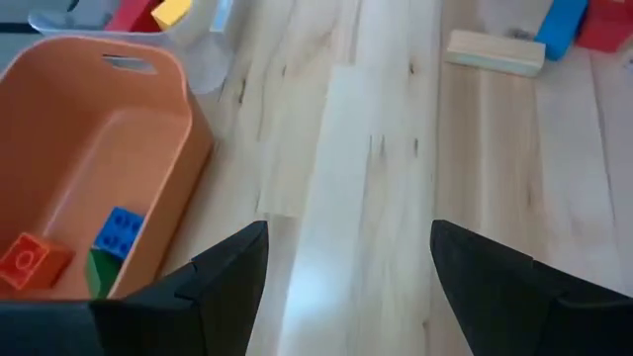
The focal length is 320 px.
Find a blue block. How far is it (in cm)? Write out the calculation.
Position in the image: (120, 230)
Edge pixels: (109, 252), (128, 212)
Apparent size = √((128 - 109)² + (252 - 212)²) = 44 px
Real size ≈ 3.1 cm
Depth = focal length · real size / apparent size = 320 · 3.1 / 44 = 22.5 cm
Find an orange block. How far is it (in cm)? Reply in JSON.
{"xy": [36, 258], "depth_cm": 23.9}
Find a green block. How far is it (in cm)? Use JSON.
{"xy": [102, 263], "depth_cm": 22.6}
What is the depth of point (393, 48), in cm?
29.7
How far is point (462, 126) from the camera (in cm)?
26.1
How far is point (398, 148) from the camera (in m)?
0.26
